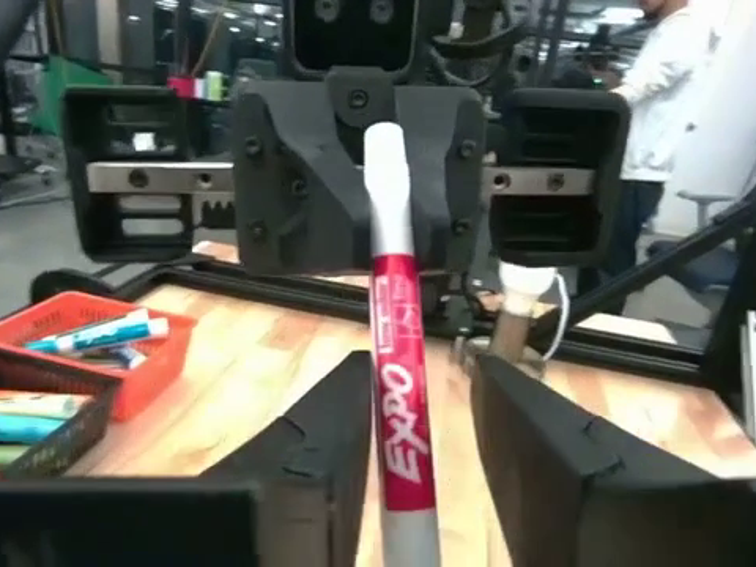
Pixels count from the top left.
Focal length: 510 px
Shifting the red-and-white marker at pixel (403,329) which way, left or right in the camera view, would widen the horizontal gap between it and the blue marker at pixel (114,336)?
right

If this photo were printed as a transparency, would the blue marker at pixel (114,336) appear on the right or left when viewed face-down?
right

